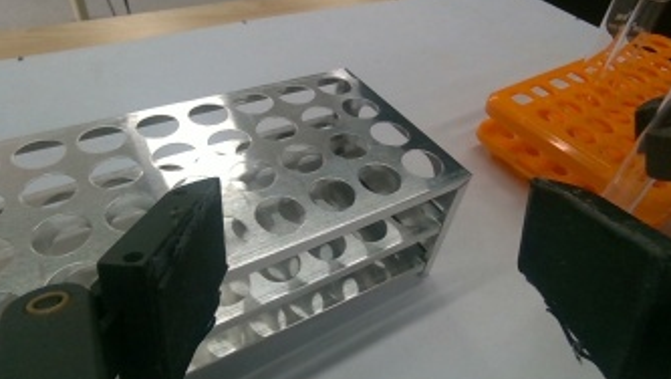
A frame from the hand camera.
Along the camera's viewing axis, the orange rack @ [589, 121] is 28.8 cm out.
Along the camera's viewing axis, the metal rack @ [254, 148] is 18.8 cm out.
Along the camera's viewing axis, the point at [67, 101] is 31.8 cm out.
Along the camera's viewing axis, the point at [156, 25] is 46.2 cm out.
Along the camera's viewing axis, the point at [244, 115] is 20.4 cm out.
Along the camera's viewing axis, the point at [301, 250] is 15.8 cm out.
